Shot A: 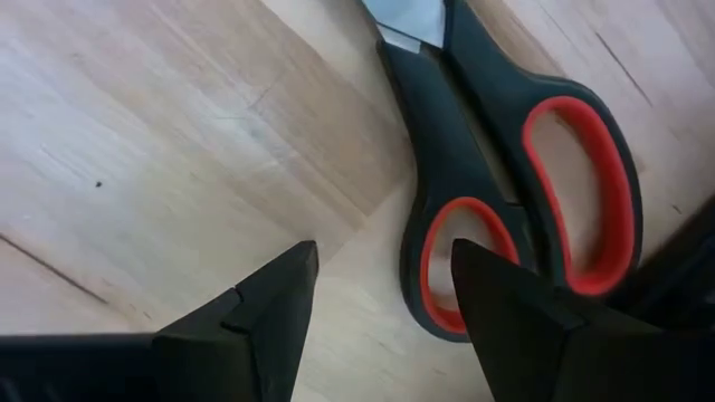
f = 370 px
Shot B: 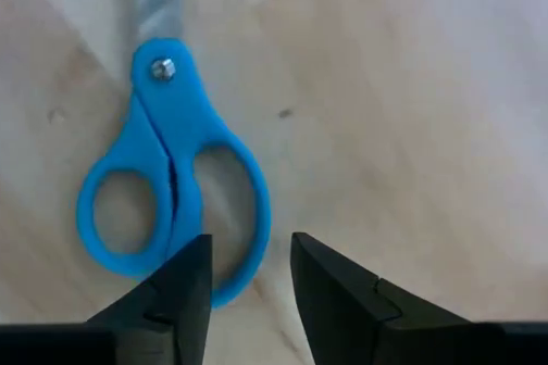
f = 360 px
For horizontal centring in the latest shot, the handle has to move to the right.
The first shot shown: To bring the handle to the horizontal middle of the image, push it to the left.
